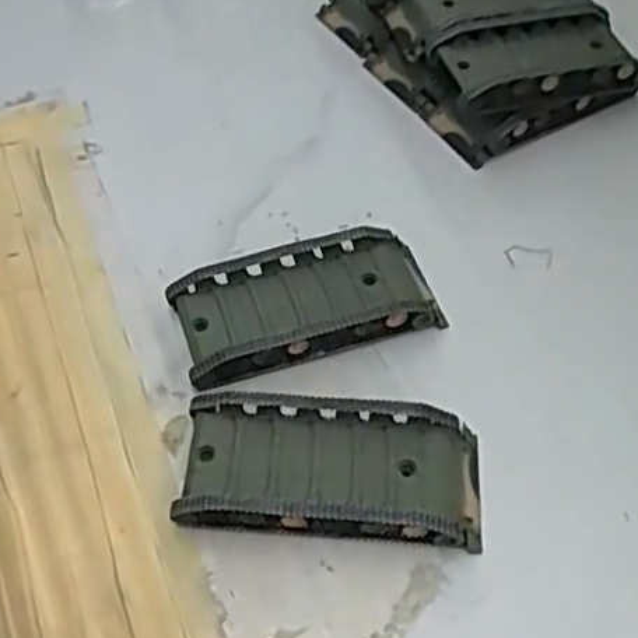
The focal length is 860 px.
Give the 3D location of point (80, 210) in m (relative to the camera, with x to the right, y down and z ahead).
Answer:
(-0.100, -0.046, 0.356)

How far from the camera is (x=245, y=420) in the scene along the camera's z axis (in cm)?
29.0

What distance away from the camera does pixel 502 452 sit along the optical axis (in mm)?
299

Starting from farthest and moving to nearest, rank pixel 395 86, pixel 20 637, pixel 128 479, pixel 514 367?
pixel 395 86
pixel 514 367
pixel 128 479
pixel 20 637

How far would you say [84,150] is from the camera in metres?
0.380

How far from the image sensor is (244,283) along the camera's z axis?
0.325 m

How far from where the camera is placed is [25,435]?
28.9 centimetres

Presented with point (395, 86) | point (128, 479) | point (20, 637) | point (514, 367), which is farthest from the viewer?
point (395, 86)

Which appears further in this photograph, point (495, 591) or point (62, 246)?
point (62, 246)

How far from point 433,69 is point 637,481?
7.94 inches

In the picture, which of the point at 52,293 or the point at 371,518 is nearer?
the point at 371,518

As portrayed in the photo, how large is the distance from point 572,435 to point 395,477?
0.239ft

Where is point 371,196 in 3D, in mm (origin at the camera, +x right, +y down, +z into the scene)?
(23, -53, 369)

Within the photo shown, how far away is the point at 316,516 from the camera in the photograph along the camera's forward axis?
0.265 metres

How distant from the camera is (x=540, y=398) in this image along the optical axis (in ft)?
1.031

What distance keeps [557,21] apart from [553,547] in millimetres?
242

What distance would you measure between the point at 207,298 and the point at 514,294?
0.120m

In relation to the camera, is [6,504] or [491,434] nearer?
[6,504]

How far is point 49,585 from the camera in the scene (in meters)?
0.260

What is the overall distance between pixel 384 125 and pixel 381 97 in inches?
0.77

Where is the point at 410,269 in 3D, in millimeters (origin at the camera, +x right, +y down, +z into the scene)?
(36, -19, 334)

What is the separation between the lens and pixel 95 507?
27.4cm

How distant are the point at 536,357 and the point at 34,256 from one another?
0.199m
